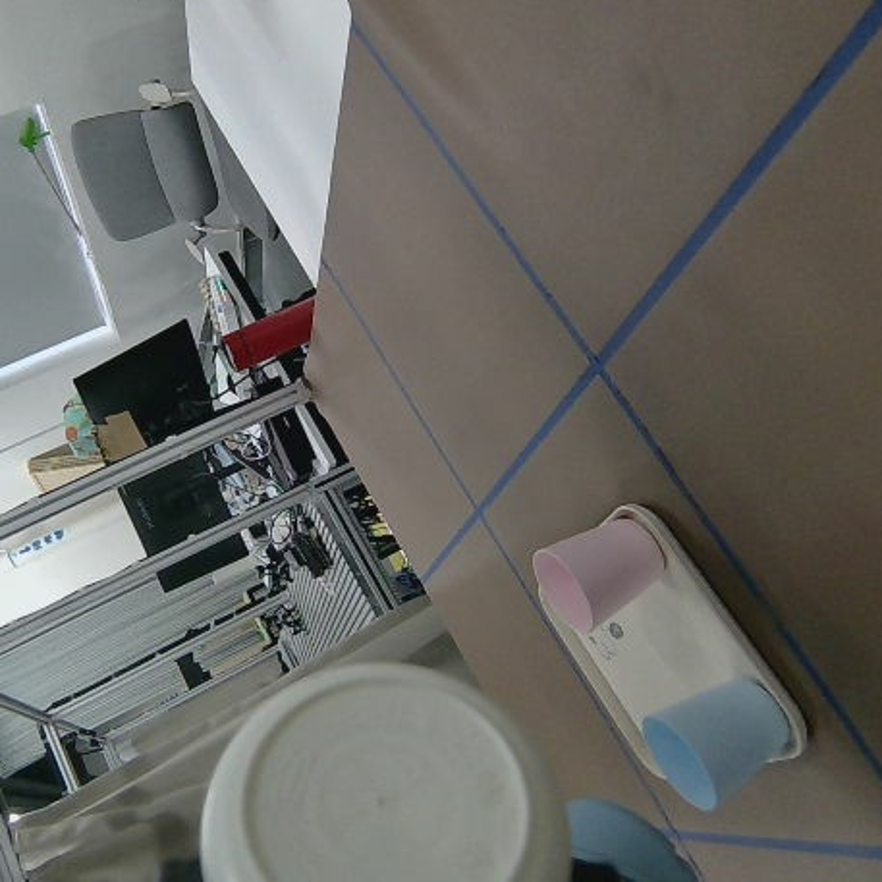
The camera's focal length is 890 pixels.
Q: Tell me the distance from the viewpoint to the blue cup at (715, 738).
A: 26.0 inches
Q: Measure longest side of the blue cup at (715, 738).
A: 4.0 inches
